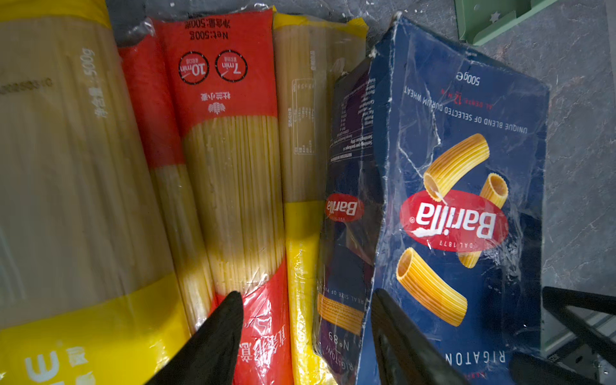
**Question:** Is the point at 478,18 nearer the camera than the point at 260,210, or is it the reverse?
**Answer:** point at 260,210

**Question:** What is the distance between the point at 260,210 and the point at 453,177, measured point to point? Report lengths in centimeters. Round it. Digits only.
**Answer:** 12

**Question:** Find the real distance, not the image one, between the point at 280,290 and the point at 478,18. Report lengths in centimeters. Round it. Digits only.
**Answer:** 32

**Question:** Please report the distance between the lens and the point at 280,290. Report lengths in centimeters. Round it. Digits only.
**Answer:** 15

**Question:** What's the length of the vector from the point at 527,218 to the point at 114,324? Report lengths in centimeters. Round it. Digits only.
**Answer:** 25

